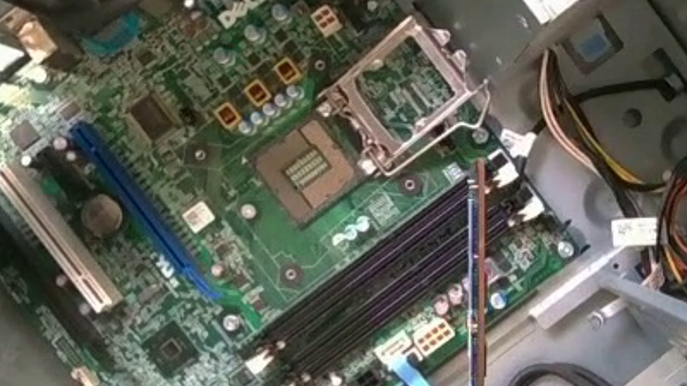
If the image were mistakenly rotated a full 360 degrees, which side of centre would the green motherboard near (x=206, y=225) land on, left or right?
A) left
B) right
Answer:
A
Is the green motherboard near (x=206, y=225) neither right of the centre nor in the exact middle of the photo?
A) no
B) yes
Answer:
B
